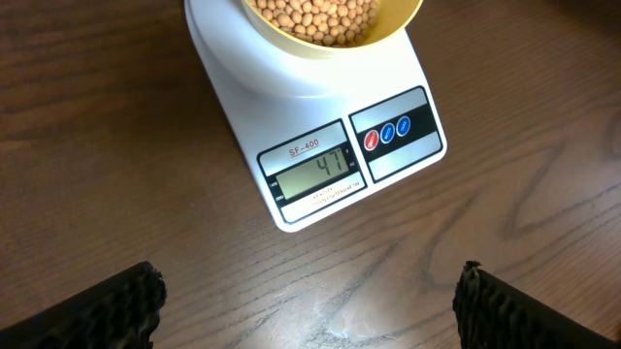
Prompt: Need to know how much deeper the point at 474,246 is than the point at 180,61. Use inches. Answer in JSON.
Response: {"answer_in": 1.8}

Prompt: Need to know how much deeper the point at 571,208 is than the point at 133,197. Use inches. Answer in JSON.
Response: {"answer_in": 3.2}

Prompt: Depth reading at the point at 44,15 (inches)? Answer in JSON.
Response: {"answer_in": 8.3}

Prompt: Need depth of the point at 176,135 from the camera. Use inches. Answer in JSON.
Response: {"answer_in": 8.8}

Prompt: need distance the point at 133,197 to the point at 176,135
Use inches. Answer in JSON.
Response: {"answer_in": 2.0}

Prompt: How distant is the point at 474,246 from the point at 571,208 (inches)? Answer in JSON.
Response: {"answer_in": 4.5}

